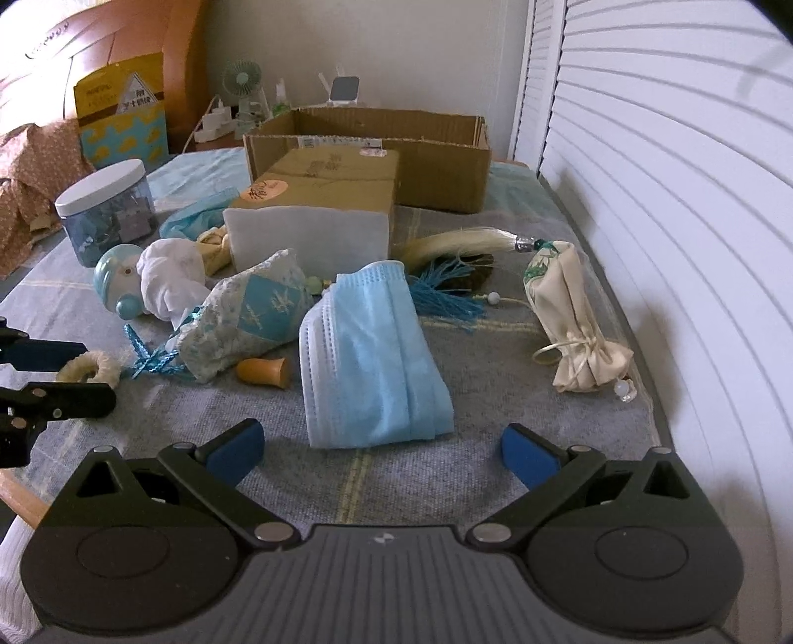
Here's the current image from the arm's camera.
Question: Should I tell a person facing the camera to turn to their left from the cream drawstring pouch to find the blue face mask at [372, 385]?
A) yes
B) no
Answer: B) no

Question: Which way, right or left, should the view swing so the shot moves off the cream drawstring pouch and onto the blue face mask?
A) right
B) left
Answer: B) left

